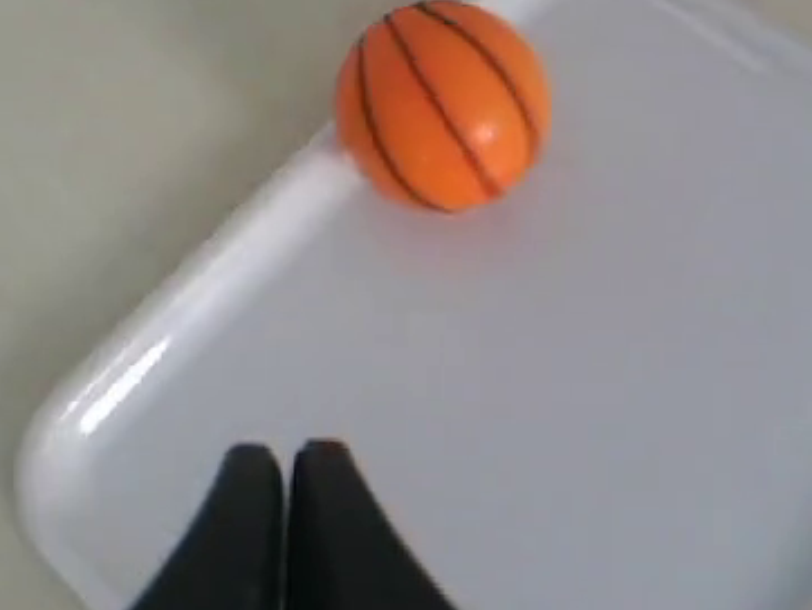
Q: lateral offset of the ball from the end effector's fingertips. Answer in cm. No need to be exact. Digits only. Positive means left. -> -4
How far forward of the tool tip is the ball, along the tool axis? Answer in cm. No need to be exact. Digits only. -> 17
